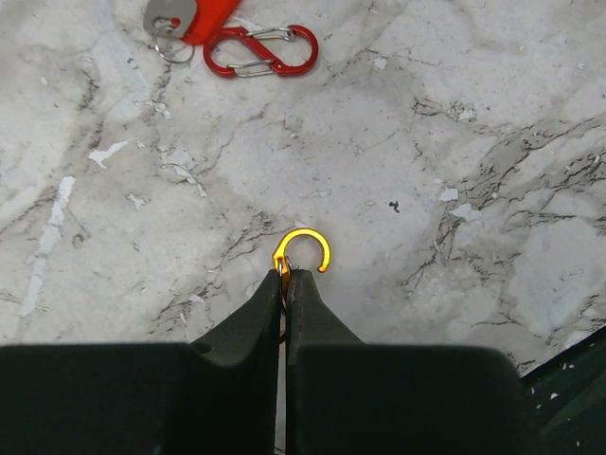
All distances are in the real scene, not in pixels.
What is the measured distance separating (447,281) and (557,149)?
3.12 inches

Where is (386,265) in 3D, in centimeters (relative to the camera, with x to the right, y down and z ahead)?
(3.5, 1.4, 16.2)

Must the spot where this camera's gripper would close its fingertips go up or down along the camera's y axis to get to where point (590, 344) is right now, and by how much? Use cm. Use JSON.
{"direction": "down", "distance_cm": 3.0}

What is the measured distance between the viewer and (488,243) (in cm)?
16.3

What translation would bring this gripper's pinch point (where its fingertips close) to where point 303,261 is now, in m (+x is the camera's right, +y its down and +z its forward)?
(0.006, -0.006, 0.012)

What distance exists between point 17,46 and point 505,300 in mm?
246

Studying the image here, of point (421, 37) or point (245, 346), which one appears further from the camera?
point (421, 37)

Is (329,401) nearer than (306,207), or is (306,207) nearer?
(329,401)

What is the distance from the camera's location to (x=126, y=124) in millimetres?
165

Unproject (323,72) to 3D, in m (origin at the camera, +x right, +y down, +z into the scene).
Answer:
(0.008, -0.073, 0.168)

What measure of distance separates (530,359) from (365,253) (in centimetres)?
8.5

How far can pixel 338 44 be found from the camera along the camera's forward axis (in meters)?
0.169

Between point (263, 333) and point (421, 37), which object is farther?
point (421, 37)

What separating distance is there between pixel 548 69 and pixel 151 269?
0.662 ft

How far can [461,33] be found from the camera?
6.73 inches

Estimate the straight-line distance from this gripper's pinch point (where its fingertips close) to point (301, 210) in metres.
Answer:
0.032

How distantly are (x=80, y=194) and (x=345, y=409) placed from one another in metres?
0.170

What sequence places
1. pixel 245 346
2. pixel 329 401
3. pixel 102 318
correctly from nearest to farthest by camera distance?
pixel 329 401 → pixel 245 346 → pixel 102 318

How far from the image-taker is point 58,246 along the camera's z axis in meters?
0.160

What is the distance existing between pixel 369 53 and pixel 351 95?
0.86 inches

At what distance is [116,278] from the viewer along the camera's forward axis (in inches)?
6.28

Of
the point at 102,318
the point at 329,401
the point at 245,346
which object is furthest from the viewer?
the point at 102,318

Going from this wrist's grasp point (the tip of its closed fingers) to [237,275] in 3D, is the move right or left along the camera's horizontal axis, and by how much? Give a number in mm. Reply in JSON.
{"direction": "left", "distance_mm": 23}

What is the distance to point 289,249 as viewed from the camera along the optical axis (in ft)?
0.530

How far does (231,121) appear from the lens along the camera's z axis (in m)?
0.166

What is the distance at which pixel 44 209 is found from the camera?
16.1 centimetres

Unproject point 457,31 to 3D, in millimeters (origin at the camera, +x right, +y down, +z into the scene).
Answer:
(70, -93, 171)
